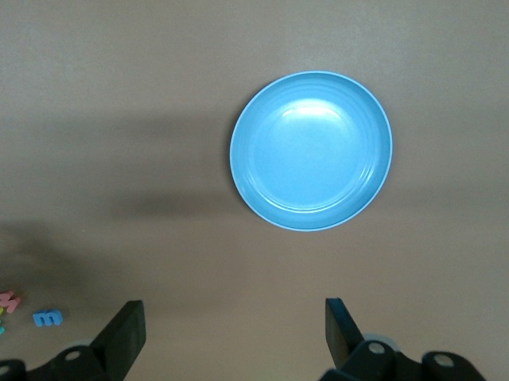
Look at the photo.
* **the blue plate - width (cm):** 19.6
